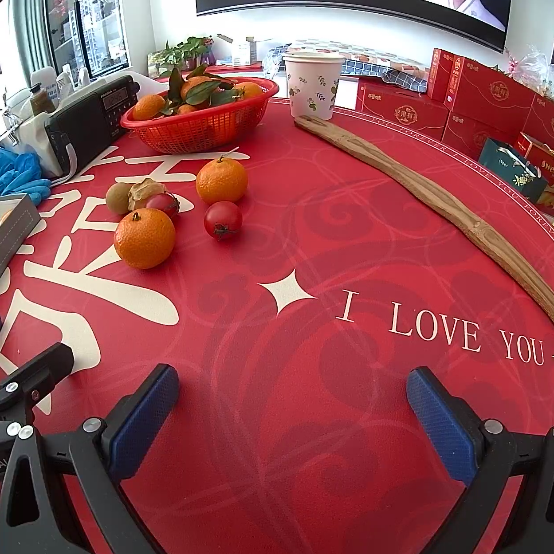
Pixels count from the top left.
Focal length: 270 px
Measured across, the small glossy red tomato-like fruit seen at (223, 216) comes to 2.2 centimeters.
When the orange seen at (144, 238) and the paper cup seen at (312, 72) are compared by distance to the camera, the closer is the orange.
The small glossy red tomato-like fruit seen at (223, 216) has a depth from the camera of 14.9 centimeters.
